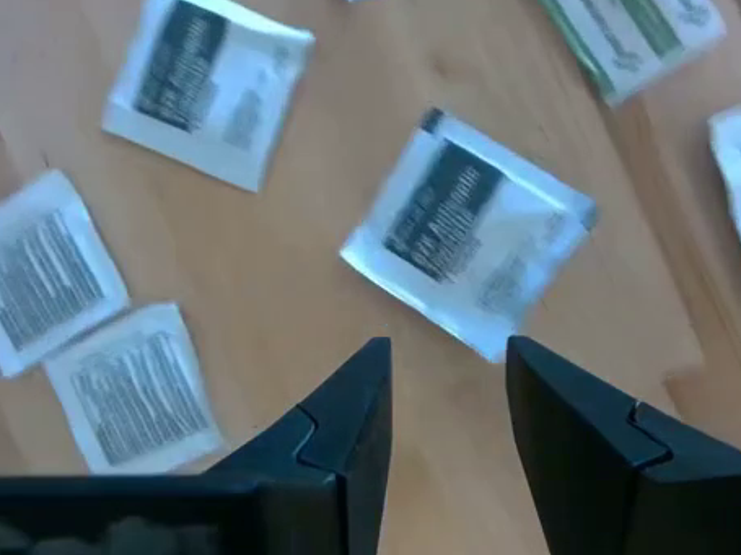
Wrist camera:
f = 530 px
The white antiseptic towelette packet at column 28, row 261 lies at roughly 0.177 m from the camera.
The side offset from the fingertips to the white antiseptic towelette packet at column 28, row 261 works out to 0.139 m left.
